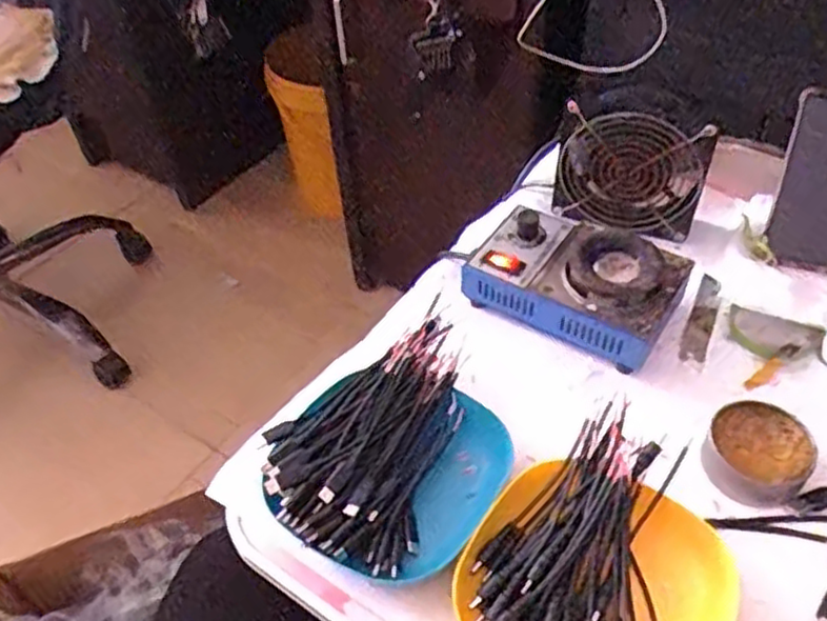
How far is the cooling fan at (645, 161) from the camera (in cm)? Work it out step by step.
Edge pixels: (557, 157), (704, 185)
Physical size ≈ 12.3 cm
Size in the image = √((704 − 557)² + (185 − 157)²) = 150 px
Focal length ≈ 750 px
Distance = focal length × physical size / size in the image = 750 × 12.3 / 150 = 61.5 cm
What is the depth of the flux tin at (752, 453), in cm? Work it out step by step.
Edge pixels: (701, 453), (818, 453)
Physical size ≈ 7.5 cm
Size in the image = 818 − 701 = 117 px
Distance = focal length × physical size / size in the image = 750 × 7.5 / 117 = 48.1 cm
